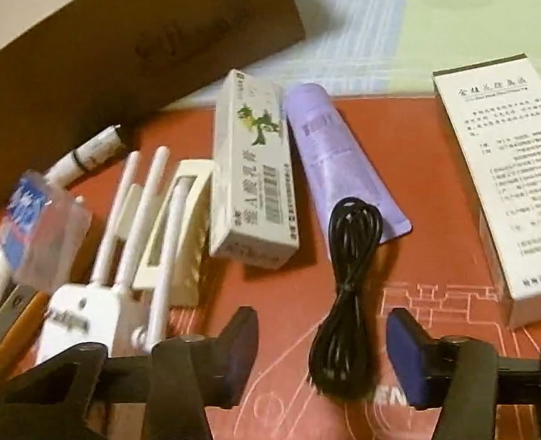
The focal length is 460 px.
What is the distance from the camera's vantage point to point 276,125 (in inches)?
11.00

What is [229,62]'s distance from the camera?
0.347m

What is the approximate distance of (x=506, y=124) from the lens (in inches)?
8.23

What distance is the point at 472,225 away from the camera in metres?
0.226

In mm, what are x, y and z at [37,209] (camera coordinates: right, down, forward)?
(-131, -5, 241)

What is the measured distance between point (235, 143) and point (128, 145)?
13.1 centimetres

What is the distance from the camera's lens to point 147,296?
0.246 meters

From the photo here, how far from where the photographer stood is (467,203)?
233 mm

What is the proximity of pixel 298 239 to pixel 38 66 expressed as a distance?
0.222m

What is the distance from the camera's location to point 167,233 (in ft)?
0.804

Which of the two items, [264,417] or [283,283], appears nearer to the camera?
[264,417]

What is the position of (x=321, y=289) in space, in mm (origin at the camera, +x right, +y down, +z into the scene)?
(26, 36, 237)

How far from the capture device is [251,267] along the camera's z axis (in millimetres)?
258

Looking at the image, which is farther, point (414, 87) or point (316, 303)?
point (414, 87)

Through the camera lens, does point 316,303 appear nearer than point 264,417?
No

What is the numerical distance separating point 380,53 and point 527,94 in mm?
127

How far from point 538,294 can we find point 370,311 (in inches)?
3.26

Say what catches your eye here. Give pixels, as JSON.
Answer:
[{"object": "black cable", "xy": [350, 274]}]
